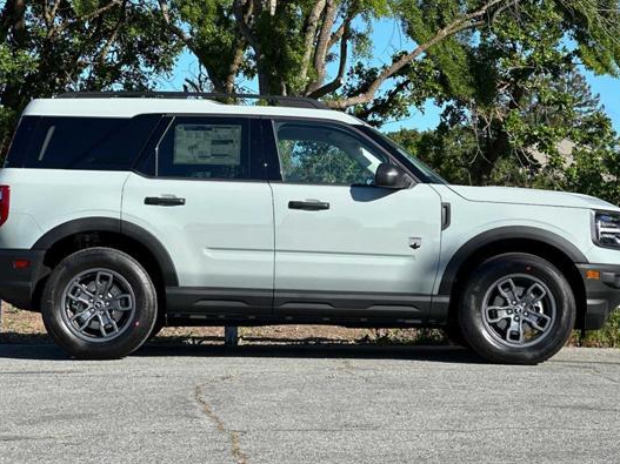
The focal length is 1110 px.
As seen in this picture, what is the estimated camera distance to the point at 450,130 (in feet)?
77.3

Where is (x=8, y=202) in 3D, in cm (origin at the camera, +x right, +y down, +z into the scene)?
(-230, -22, 841)

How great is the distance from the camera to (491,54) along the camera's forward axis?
808 inches

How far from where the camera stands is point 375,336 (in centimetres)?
1092

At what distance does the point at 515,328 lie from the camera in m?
8.63

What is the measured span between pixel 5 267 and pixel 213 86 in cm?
1195

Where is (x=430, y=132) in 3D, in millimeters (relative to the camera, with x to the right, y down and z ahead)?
(2618, -2182, 24149)

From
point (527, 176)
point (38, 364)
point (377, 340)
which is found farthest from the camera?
point (527, 176)

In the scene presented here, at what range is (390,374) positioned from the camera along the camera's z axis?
797 cm

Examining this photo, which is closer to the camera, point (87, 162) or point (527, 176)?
point (87, 162)

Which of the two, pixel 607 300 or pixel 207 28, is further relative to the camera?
pixel 207 28

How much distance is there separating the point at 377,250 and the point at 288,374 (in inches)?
49.1

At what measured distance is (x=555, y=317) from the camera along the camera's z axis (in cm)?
856

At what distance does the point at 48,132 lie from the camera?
28.2 feet

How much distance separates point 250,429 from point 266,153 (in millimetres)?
3119

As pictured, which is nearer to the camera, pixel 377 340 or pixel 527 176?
pixel 377 340

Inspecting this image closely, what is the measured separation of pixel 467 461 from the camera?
5.39m

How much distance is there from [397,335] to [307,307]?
7.86 ft

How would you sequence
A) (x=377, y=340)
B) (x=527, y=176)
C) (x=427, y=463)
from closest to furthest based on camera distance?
(x=427, y=463) < (x=377, y=340) < (x=527, y=176)

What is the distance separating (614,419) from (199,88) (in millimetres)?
15456

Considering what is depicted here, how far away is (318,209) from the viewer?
8415 mm

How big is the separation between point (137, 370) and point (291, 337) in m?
3.71

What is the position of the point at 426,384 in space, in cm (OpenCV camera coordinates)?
(79, 104, 749)
